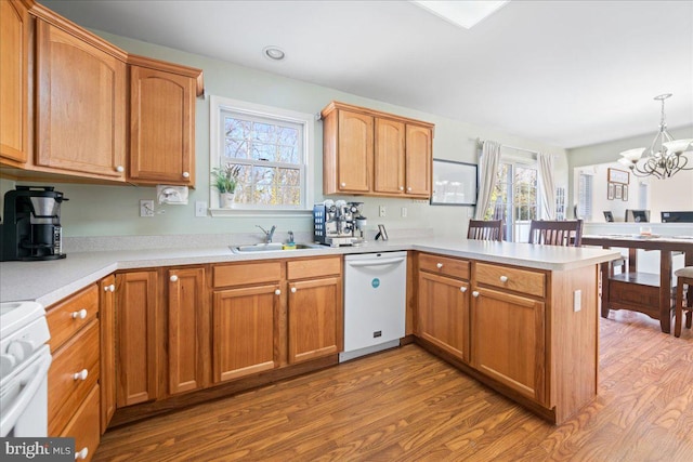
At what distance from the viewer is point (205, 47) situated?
2.20 meters

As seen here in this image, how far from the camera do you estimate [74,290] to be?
110 cm

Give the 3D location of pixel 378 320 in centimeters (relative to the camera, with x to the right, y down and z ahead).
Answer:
(26, 73, 237)

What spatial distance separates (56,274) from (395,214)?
2770 mm

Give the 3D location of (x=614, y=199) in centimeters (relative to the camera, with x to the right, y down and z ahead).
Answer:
(604, -71, 657)

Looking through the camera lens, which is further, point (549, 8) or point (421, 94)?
point (421, 94)

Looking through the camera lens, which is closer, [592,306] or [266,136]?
[592,306]

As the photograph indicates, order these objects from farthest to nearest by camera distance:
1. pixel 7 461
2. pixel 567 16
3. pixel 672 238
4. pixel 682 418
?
pixel 672 238 > pixel 567 16 > pixel 682 418 > pixel 7 461

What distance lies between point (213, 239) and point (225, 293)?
0.69 metres

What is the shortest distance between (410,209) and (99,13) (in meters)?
3.03

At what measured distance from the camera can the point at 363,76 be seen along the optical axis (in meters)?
2.67

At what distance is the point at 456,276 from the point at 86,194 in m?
2.61

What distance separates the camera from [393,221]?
130 inches

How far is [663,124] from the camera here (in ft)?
11.4

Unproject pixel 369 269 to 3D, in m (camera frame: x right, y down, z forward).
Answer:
(0.18, 0.31, 2.31)

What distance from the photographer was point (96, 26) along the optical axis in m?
1.97

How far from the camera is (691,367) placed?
2143mm

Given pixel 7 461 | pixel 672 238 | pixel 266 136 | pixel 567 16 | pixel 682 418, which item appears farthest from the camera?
pixel 672 238

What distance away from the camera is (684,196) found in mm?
6137

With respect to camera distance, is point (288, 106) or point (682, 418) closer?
point (682, 418)

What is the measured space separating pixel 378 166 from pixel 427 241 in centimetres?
86

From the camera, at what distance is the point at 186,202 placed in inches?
85.4

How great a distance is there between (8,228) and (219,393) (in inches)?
56.4
